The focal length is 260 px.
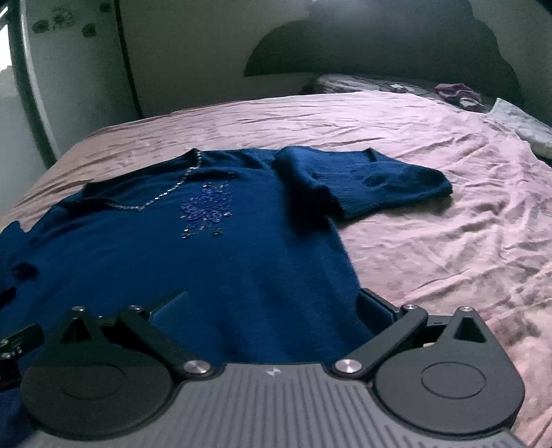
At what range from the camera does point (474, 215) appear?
0.735 feet

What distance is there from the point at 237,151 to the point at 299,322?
29.3cm

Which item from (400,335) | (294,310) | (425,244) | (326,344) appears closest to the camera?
(400,335)

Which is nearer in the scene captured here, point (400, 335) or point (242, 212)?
point (400, 335)

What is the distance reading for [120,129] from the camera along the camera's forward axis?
627 millimetres

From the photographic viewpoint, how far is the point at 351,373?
5.4cm

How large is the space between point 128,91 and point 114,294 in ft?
5.140

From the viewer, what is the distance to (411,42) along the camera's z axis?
101.4 cm

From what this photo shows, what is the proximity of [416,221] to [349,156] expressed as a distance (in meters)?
0.154

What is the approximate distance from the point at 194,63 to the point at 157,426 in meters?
1.596

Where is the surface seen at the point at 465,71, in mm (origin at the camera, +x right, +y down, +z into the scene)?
(1213, -1016, 1043)

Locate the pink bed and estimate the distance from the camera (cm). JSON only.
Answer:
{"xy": [431, 214], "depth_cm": 23.7}

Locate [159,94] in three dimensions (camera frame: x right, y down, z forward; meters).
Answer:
(-0.708, -0.849, 1.311)

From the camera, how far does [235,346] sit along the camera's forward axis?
0.164 m

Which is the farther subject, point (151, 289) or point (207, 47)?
point (207, 47)

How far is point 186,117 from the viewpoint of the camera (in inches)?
23.69

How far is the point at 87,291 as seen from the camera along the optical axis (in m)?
0.206

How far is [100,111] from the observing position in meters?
1.012
